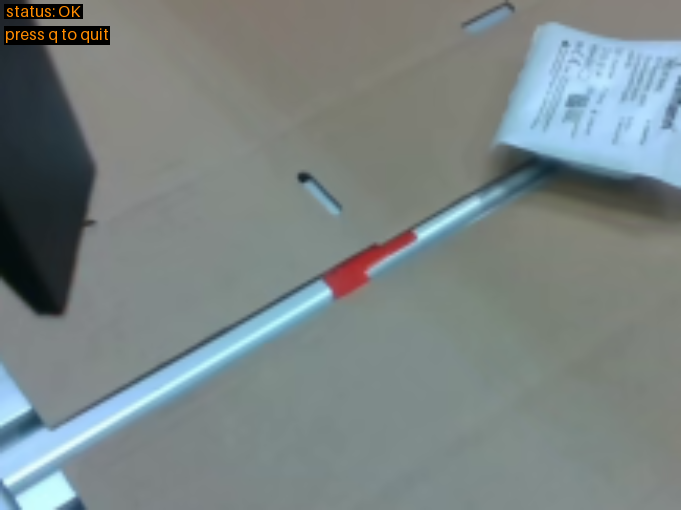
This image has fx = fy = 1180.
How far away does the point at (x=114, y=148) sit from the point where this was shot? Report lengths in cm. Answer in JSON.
{"value_cm": 49.8}
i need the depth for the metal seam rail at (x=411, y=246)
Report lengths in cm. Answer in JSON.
{"value_cm": 45.7}
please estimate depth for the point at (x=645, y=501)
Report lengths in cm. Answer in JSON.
{"value_cm": 37.9}
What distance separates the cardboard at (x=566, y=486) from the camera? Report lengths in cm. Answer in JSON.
{"value_cm": 38.5}
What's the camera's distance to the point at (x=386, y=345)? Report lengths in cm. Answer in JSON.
{"value_cm": 42.6}
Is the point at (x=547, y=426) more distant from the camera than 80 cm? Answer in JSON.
{"value": false}
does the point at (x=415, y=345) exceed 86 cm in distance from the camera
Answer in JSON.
{"value": false}
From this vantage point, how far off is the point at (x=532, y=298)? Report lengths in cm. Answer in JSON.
{"value_cm": 43.6}
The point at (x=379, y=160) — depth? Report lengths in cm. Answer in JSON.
{"value_cm": 48.6}
